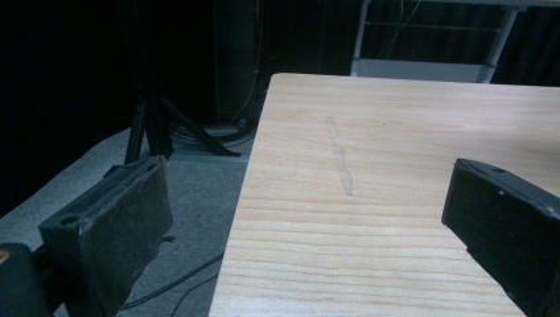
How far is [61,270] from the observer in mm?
57

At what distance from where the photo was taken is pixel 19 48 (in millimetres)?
958

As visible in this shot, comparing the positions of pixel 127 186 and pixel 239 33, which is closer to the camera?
pixel 127 186

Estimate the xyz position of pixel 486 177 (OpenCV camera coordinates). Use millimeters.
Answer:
(58, 5, 80)

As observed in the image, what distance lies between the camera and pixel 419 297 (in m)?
0.148

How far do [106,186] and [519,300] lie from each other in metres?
0.106

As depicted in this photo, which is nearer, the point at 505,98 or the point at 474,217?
the point at 474,217

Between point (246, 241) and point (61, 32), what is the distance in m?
1.349

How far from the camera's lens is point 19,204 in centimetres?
102.9

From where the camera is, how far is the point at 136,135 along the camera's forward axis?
1.068 meters

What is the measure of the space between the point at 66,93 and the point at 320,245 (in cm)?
136.1

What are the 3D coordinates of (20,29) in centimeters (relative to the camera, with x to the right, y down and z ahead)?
(-87.0, -43.3, 95.6)

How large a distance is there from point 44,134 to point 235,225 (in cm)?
125.8

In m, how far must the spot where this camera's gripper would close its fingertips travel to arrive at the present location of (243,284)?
0.077

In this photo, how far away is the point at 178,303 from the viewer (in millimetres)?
806

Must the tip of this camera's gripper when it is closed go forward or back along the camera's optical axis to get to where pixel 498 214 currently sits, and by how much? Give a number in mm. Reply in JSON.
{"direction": "back", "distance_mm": 38}

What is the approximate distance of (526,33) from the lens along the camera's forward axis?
66.05 inches

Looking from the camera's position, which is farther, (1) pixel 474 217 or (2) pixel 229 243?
(2) pixel 229 243

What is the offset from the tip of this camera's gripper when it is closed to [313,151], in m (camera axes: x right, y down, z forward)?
(0.022, -0.015, 0.161)

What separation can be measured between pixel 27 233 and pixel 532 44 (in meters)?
2.652

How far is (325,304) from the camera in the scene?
0.144 meters

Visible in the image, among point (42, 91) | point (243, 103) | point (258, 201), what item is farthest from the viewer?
point (243, 103)

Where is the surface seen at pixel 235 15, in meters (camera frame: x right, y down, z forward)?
(-0.204, -0.660, 1.312)

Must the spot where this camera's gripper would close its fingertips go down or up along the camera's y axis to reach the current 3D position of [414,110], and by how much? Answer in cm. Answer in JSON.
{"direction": "up", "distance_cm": 7.1}

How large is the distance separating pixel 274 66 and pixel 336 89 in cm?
147.8

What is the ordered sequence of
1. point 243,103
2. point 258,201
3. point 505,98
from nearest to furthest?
1. point 258,201
2. point 505,98
3. point 243,103

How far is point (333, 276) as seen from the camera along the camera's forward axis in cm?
15.8
